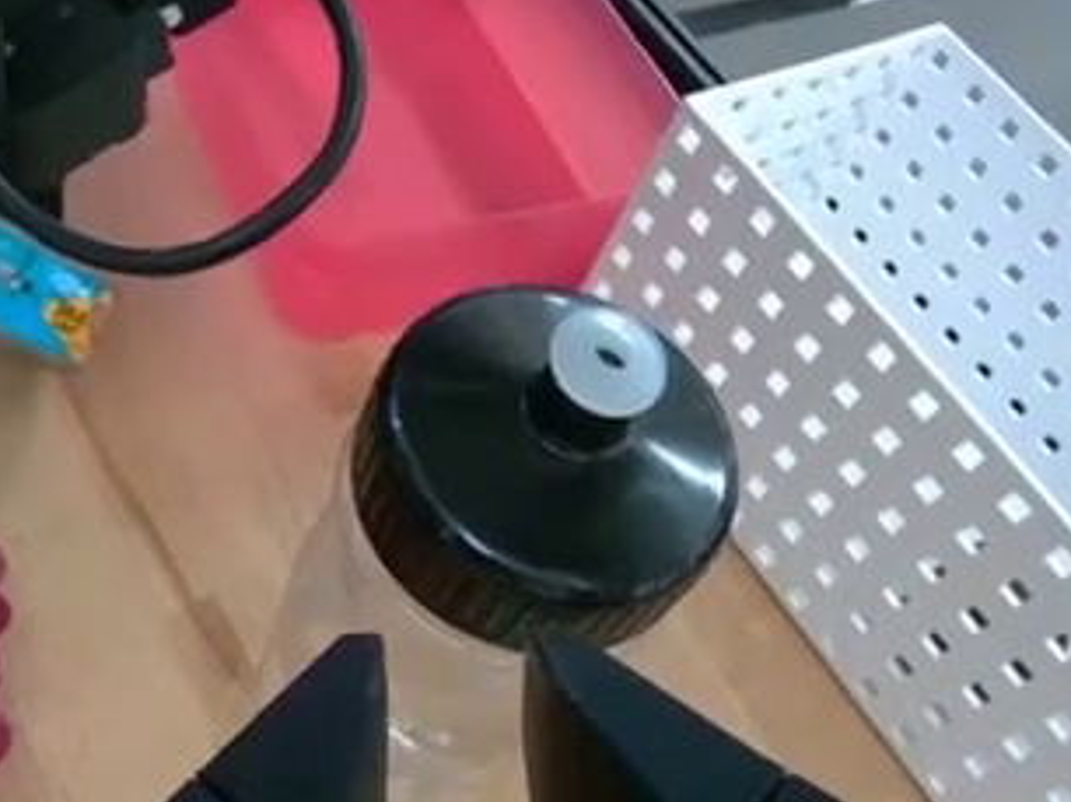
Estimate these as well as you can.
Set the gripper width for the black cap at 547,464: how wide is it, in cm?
Approximately 6.4 centimeters.
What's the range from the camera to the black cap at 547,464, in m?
Around 0.188 meters.
